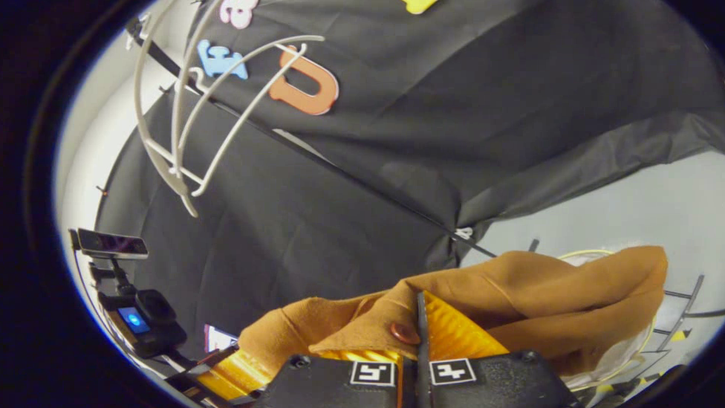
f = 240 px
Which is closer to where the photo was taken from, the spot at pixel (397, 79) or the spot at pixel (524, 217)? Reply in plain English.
I'd say the spot at pixel (397, 79).
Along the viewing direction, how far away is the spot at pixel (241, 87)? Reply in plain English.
Somewhere near 33.8 inches.
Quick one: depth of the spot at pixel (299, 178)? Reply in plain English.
I'd estimate 41.1 inches.
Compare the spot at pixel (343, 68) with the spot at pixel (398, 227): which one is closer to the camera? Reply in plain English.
The spot at pixel (343, 68).
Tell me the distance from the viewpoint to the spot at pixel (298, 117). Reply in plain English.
Roughly 37.5 inches from the viewpoint.
